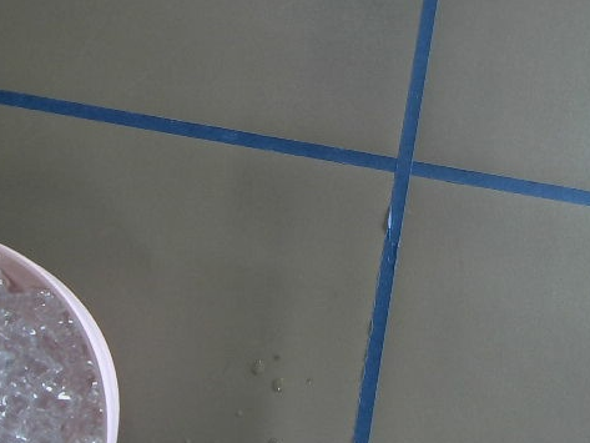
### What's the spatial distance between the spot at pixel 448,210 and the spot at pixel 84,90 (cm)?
approx. 26.5cm

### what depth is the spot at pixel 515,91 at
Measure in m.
approx. 0.397m

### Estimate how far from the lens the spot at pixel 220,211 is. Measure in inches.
approx. 15.5in

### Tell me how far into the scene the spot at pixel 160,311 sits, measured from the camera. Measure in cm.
approx. 38.8cm

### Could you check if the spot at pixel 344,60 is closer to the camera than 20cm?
no

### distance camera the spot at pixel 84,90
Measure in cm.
approx. 40.5cm

